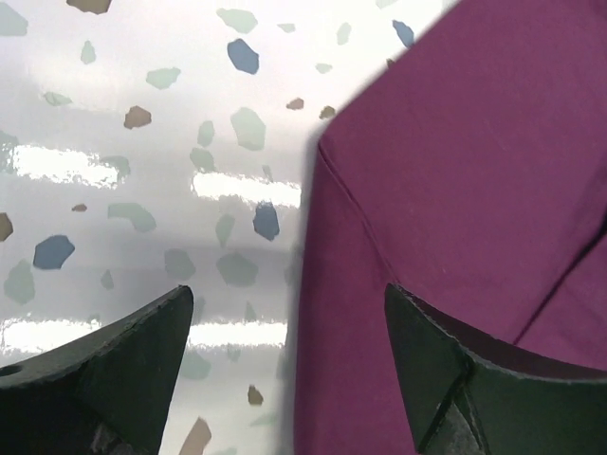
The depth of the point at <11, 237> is 0.138 m.
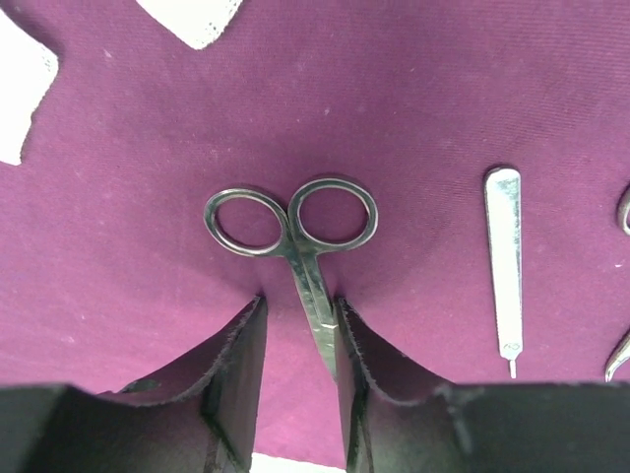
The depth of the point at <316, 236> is 0.119 m.
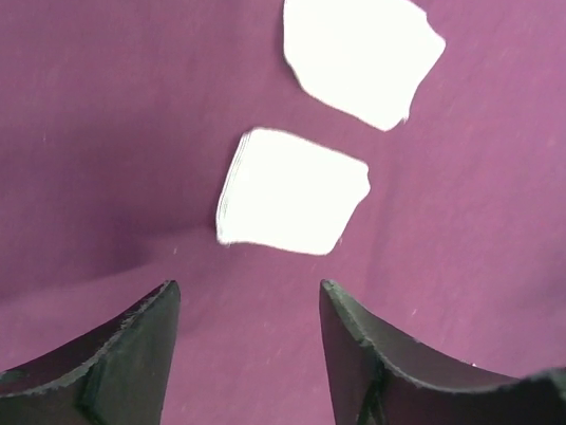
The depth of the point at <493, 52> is 0.205 m.
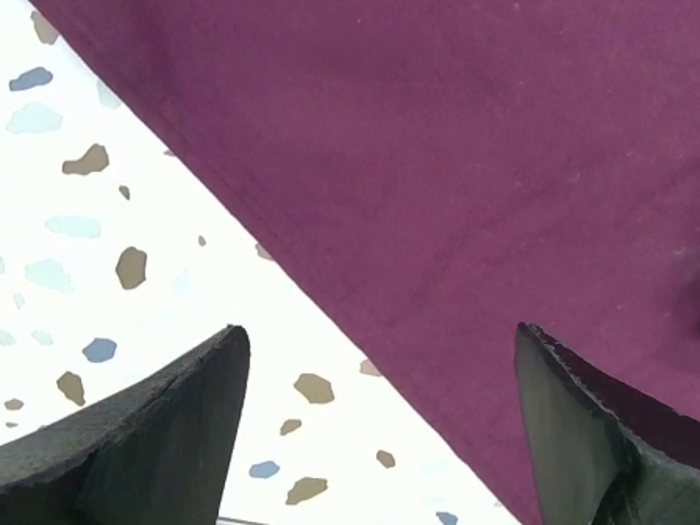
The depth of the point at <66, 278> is 0.265 m.
